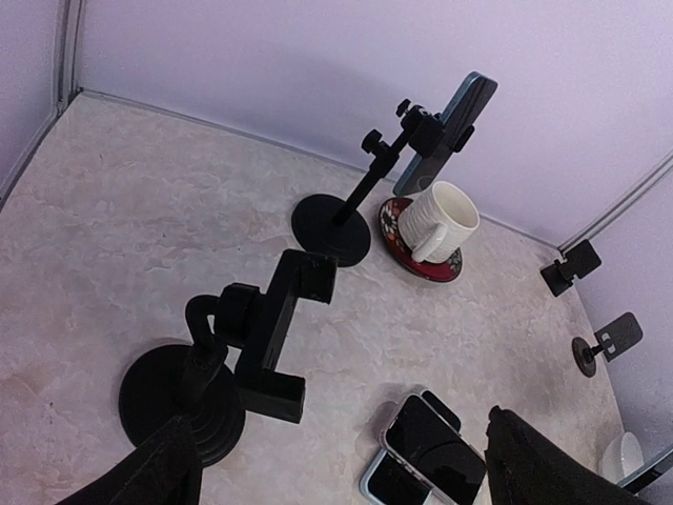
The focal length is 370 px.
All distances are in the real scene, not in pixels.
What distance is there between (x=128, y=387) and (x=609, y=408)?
2.820ft

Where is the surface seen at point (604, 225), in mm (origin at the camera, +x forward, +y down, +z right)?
(818, -73, 714)

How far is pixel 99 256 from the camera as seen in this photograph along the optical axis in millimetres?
322

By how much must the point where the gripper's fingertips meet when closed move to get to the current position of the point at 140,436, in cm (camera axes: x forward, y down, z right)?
(15.1, 9.7, -16.0)

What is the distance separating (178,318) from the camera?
1.089 ft

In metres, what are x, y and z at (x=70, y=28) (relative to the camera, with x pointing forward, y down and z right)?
(0.350, -0.306, -0.365)

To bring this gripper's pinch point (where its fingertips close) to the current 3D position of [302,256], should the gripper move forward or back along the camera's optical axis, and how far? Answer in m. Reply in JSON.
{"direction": "forward", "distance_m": 0.070}

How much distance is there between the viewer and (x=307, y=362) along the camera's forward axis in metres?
0.372

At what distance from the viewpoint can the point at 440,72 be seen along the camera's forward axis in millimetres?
504

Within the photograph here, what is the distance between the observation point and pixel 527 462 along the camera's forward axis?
7.0 centimetres

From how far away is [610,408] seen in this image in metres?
0.600

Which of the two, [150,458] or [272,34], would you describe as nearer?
[150,458]

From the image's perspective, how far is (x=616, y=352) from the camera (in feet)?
1.898

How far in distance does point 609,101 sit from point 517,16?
287mm

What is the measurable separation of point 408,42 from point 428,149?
25.3cm

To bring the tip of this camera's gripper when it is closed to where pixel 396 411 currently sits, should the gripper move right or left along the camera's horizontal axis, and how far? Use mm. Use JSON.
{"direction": "right", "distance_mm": 60}

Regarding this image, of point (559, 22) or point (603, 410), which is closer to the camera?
point (559, 22)

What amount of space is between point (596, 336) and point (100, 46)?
1.005 meters

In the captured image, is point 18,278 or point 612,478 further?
point 612,478

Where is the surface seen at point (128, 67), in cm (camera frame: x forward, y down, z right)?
(44.1, -27.3, -30.8)

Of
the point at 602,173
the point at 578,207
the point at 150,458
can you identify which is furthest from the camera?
the point at 578,207

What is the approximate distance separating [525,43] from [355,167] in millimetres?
352

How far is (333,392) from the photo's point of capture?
0.365m

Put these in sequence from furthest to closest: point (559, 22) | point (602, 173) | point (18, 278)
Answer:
point (602, 173) → point (559, 22) → point (18, 278)

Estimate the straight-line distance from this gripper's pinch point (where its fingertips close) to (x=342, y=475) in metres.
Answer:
0.274

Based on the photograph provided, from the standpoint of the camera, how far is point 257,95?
0.514 metres

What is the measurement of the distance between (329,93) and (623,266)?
0.829 meters
